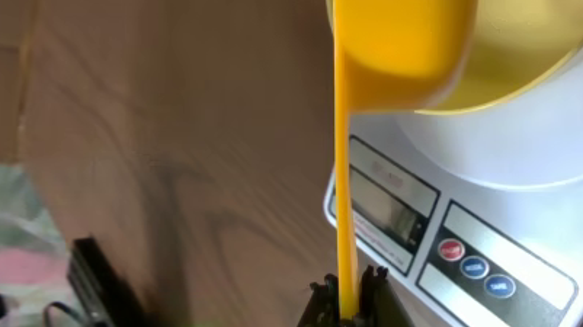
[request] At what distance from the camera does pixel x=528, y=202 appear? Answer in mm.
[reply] About 195 millimeters.
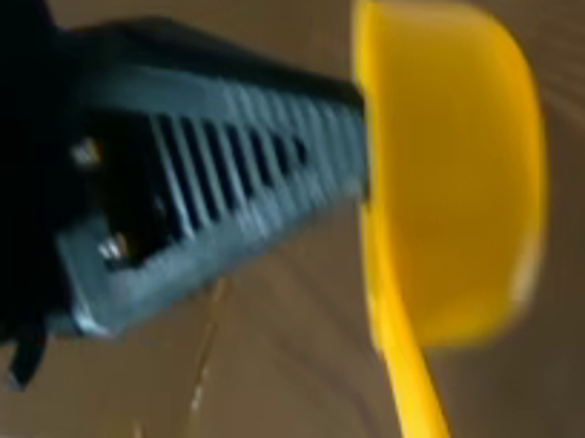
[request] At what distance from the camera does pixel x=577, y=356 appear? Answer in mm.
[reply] About 464 millimeters.
